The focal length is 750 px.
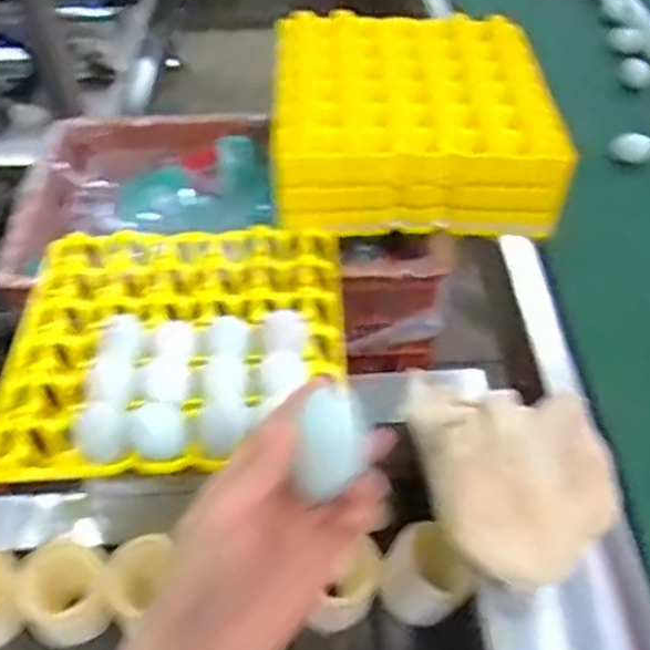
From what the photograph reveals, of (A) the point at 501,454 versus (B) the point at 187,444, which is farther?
(B) the point at 187,444

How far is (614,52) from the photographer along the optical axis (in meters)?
1.414

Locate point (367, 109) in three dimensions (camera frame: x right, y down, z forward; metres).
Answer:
(0.044, -0.224, 0.777)

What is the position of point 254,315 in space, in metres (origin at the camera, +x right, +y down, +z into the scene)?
(-0.068, -0.009, 0.714)

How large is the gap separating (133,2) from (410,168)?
1.414 metres

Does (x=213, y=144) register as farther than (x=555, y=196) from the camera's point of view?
Yes

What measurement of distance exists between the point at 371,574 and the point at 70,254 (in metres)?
0.451

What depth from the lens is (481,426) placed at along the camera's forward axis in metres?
0.530

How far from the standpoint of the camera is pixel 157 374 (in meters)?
0.616

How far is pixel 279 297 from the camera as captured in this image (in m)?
0.701

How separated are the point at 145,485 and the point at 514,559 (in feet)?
0.985

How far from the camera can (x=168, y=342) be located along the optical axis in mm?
635

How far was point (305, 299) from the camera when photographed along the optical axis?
71.3 centimetres

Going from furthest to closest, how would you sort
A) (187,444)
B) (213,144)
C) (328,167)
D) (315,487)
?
1. (213,144)
2. (328,167)
3. (187,444)
4. (315,487)

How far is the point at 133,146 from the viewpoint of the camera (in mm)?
938

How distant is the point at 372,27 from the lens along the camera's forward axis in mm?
883

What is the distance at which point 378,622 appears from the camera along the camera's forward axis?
544 mm

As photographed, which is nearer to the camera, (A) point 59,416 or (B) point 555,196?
(A) point 59,416

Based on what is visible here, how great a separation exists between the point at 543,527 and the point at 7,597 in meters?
0.386

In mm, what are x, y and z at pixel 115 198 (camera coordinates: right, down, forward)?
(-256, -155, 916)

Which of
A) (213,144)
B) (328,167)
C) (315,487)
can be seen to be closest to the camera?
(315,487)

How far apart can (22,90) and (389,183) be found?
44.02 inches

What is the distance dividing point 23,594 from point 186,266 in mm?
339
